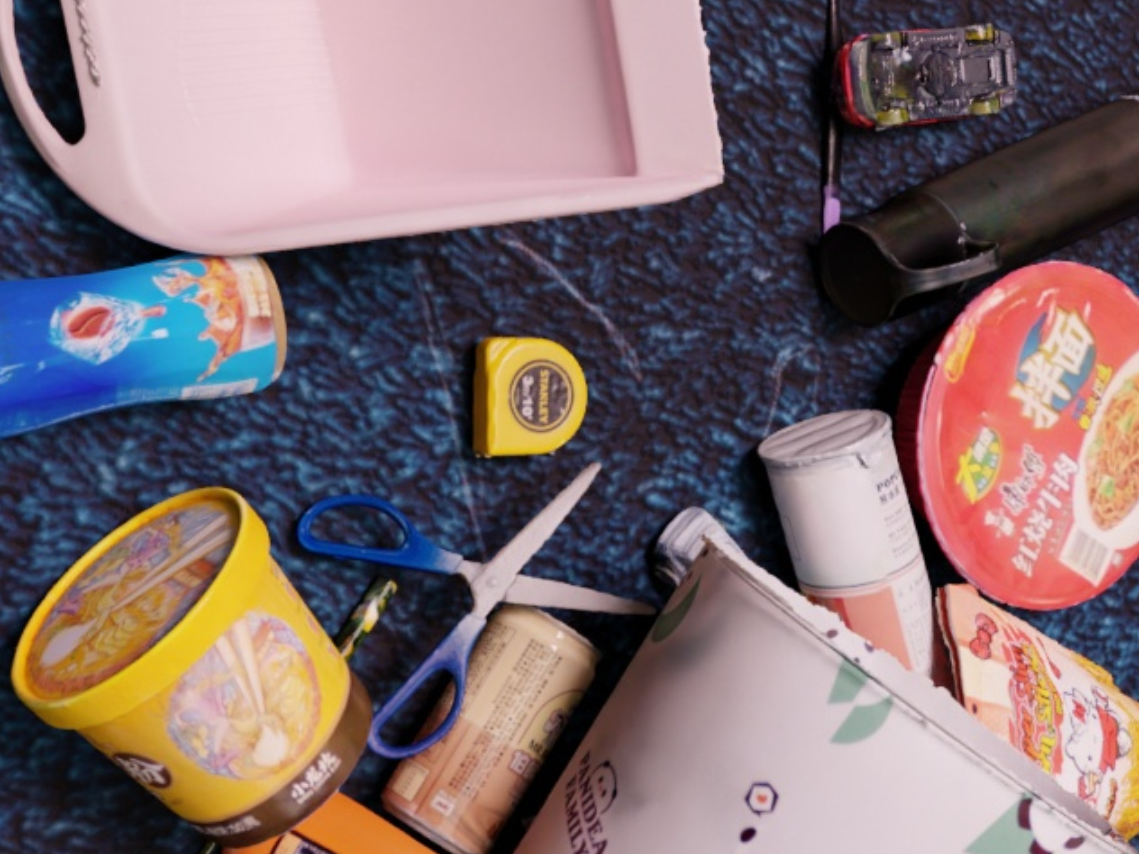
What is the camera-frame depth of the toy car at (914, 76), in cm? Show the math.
Edges: (834, 83), (1017, 67)
True span across the line of sight ≈ 10.0 cm
Span in the image = √((1017 - 834)² + (83 - 67)²) = 184 px
Focal length ≈ 1650 px
Depth = focal length · true span / span in the image = 1650 · 10.0 / 184 = 89.7 cm
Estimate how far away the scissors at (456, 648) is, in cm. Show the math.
Edges: (380, 705), (655, 610)
True span across the line of sight ≈ 13.5 cm
Span in the image = √((655 - 380)² + (705 - 610)²) = 291 px
Depth = focal length · true span / span in the image = 1650 · 13.5 / 291 = 76.5 cm
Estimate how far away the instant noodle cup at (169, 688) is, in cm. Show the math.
Edges: (89, 549), (317, 809)
True span across the line of sight ≈ 14.6 cm
Span in the image = √((317 - 89)² + (809 - 549)²) = 346 px
Depth = focal length · true span / span in the image = 1650 · 14.6 / 346 = 69.6 cm
